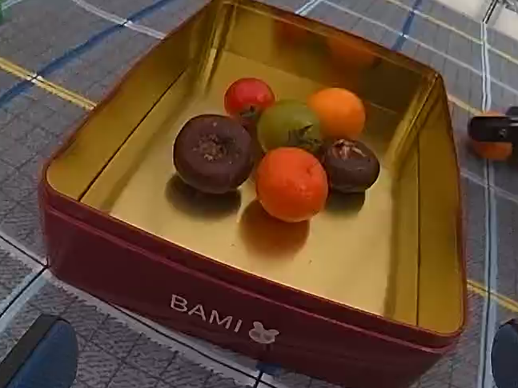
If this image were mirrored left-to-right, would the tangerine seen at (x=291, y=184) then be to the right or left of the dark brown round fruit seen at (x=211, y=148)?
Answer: Left.
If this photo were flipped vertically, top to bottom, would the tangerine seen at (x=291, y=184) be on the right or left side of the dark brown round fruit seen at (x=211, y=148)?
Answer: Right.
